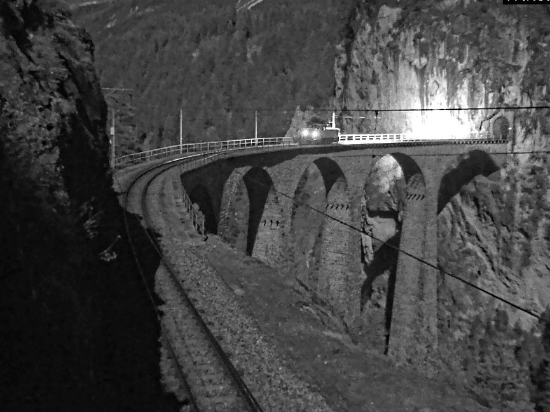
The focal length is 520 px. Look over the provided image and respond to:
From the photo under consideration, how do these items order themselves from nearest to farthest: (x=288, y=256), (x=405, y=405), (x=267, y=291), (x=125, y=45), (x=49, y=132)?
(x=49, y=132) < (x=405, y=405) < (x=267, y=291) < (x=288, y=256) < (x=125, y=45)

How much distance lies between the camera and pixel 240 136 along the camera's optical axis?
207 feet

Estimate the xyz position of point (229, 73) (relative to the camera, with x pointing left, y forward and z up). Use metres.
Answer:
(6.01, 68.58, 17.49)

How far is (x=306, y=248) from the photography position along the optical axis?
134 feet

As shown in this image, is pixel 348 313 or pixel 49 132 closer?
pixel 49 132

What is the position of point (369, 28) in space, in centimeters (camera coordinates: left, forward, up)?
(-957, 5345, 1811)

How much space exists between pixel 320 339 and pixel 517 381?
89.1 ft

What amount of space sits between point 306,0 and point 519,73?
125 ft

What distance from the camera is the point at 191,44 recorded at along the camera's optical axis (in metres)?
73.9

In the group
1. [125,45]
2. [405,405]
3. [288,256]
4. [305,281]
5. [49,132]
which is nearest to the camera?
[49,132]

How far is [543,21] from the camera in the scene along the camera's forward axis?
36.9m

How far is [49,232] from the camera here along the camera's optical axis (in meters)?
11.0

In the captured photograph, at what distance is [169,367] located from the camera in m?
11.4

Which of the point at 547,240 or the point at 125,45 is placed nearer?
the point at 547,240

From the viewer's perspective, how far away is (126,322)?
42.0 feet

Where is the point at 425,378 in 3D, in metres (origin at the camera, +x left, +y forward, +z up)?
(-5.82, 20.25, -6.73)

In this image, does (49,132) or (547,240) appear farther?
(547,240)

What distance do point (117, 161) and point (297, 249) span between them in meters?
15.0

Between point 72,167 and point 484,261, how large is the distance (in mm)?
34452

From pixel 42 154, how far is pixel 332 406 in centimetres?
871

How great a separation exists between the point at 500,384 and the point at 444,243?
11.0 meters

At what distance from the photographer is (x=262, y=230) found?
3538cm

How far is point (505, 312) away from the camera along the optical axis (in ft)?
126
